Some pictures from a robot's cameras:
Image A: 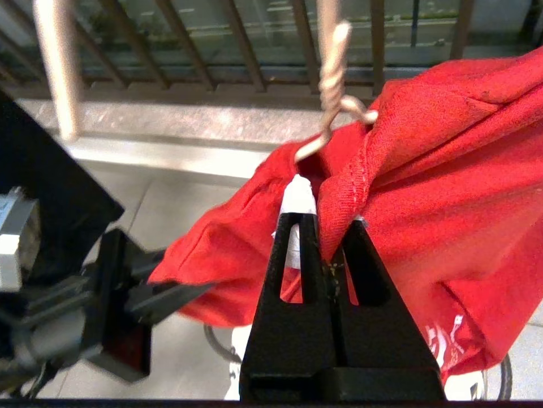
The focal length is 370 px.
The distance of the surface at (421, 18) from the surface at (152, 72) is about 59.0cm.
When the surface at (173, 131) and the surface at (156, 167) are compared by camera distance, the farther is the surface at (156, 167).
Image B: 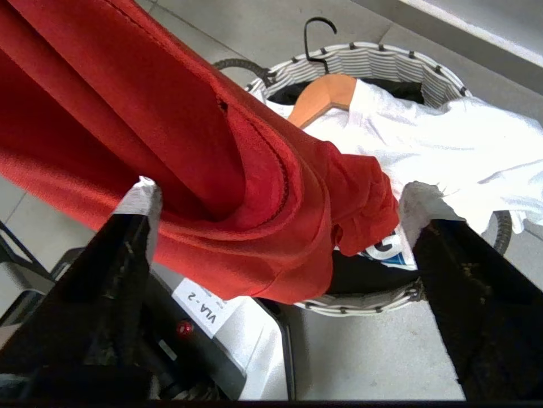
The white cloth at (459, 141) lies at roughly 41.3cm from the camera.
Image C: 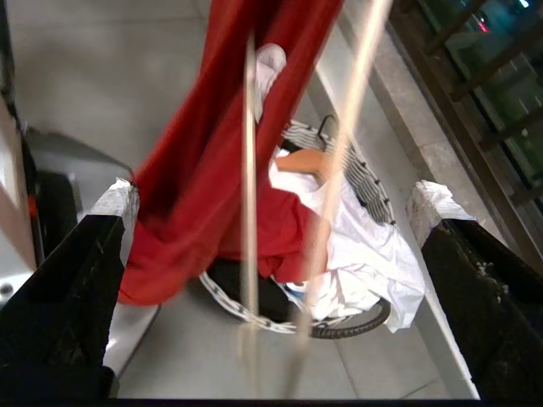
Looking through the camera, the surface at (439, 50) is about 86.2cm away.
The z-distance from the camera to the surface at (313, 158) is 63.5cm.
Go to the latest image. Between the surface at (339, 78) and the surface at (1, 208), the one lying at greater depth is the surface at (339, 78).
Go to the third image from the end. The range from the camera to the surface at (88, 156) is 124.8cm.
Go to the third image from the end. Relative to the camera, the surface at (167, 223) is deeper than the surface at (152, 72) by 28.7cm.
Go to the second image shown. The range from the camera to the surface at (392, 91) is 50.6cm.
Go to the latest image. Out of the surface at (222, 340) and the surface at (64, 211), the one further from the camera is the surface at (222, 340).
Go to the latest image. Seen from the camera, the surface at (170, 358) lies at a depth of 74.5cm.
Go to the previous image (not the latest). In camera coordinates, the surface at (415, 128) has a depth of 43.6cm.
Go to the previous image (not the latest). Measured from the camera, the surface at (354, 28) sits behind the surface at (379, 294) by 36.1cm.
